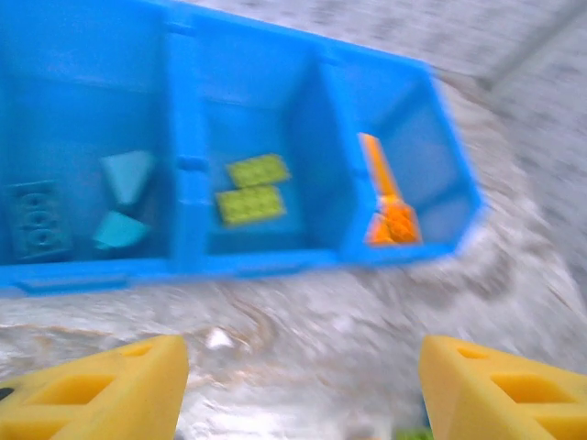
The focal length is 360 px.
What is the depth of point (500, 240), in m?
0.548
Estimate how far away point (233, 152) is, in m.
0.412
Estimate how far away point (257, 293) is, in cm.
35.9
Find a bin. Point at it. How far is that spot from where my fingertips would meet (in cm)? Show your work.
Where the fingertips would meet: pixel (303, 355), depth: about 9.3 cm
Bin: pixel (275, 261), depth: about 31.9 cm
Ahead = object depth - fingertip depth = 31.9 - 9.3 = 22.6 cm
Right of the fingertips: about -2.1 cm
Down from the fingertips: about 0.1 cm
Total distance = sqrt(ahead^2 + right^2 + down^2) = sqrt(22.6^2 + (-2.1)^2 + 0.1^2) = 22.7 cm
